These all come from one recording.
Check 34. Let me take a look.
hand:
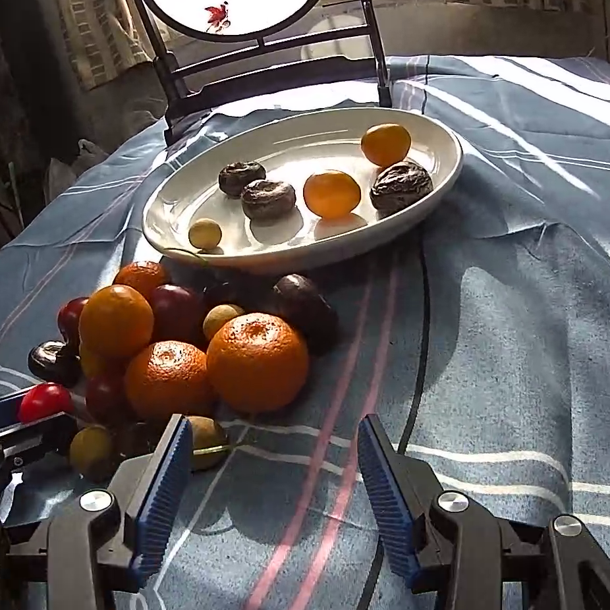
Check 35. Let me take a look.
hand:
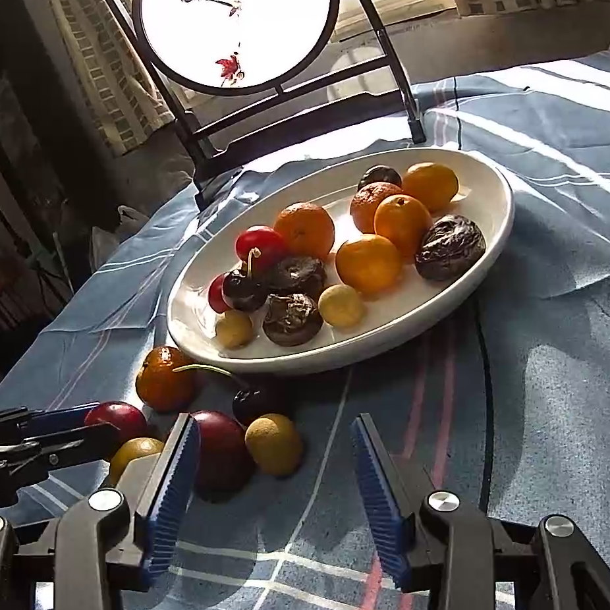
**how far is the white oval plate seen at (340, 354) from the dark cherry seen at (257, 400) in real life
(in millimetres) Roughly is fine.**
47mm

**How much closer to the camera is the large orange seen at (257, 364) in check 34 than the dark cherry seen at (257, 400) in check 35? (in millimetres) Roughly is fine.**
30mm

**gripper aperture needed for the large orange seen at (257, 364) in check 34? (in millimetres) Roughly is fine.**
45mm

